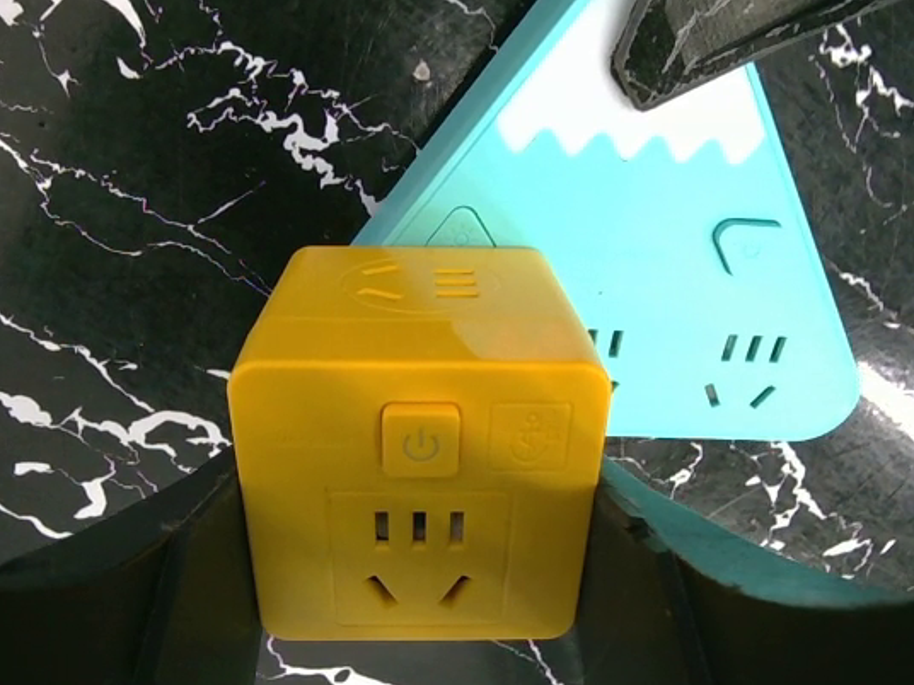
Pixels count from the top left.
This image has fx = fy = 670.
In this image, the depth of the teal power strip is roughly 14.7 cm.
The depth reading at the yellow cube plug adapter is 10.0 cm.
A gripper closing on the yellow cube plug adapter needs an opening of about 5.7 cm.
